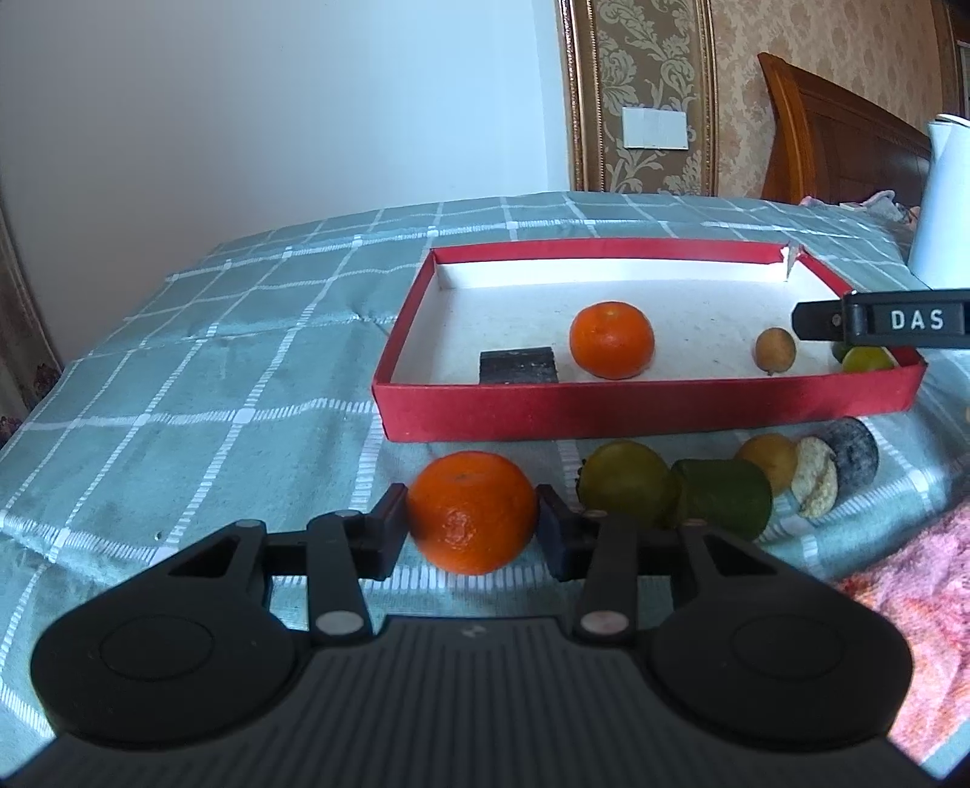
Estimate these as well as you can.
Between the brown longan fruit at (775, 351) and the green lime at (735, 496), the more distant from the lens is the brown longan fruit.
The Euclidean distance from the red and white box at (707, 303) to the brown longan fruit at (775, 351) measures 0.092 metres.
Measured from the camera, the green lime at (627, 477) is 0.146 metres away.
